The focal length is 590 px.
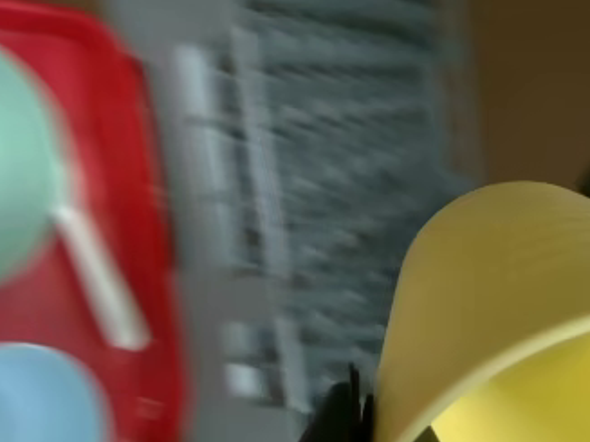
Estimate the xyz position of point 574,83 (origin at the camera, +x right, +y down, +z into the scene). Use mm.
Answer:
(428, -210, 842)

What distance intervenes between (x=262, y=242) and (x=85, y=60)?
160mm

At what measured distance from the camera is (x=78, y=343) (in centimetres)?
37.9

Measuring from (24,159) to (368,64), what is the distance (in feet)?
1.403

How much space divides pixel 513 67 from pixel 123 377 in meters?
0.744

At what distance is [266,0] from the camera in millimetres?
512

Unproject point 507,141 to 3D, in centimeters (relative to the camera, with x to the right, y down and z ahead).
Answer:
(34.5, -12.9, 90.9)

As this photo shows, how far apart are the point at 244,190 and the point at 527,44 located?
66.4 cm

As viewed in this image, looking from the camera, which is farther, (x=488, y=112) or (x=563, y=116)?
(x=488, y=112)

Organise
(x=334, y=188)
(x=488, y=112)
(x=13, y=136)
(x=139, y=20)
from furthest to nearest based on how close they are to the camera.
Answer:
(x=488, y=112)
(x=334, y=188)
(x=139, y=20)
(x=13, y=136)

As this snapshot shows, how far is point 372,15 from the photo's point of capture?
2.135ft

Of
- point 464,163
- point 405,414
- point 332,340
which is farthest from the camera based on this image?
point 464,163

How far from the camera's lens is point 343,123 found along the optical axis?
61.0 cm

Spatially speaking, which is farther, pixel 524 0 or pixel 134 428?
pixel 524 0

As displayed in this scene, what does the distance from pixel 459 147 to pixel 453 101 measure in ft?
0.214

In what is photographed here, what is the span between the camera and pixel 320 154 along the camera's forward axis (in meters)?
0.570

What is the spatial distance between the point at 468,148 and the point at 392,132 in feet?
0.579

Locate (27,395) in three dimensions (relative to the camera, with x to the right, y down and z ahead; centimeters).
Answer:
(-13.9, 9.2, 33.1)

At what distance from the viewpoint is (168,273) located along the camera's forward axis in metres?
0.422

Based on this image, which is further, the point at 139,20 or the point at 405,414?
the point at 139,20

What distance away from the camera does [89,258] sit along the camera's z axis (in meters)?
0.377

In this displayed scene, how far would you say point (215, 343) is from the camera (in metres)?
0.425

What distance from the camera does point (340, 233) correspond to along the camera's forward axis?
0.586 metres
